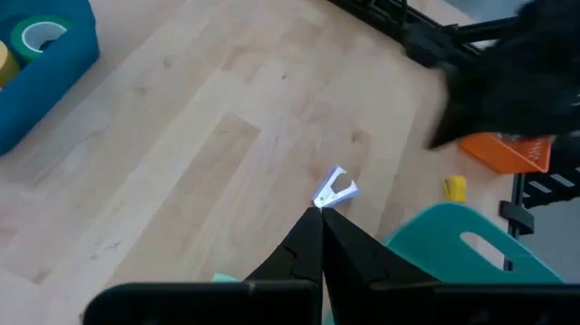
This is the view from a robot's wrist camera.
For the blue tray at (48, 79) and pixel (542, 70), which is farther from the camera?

The blue tray at (48, 79)

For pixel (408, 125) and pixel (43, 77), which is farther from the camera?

Pixel (408, 125)

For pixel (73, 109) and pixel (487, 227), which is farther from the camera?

Pixel (73, 109)

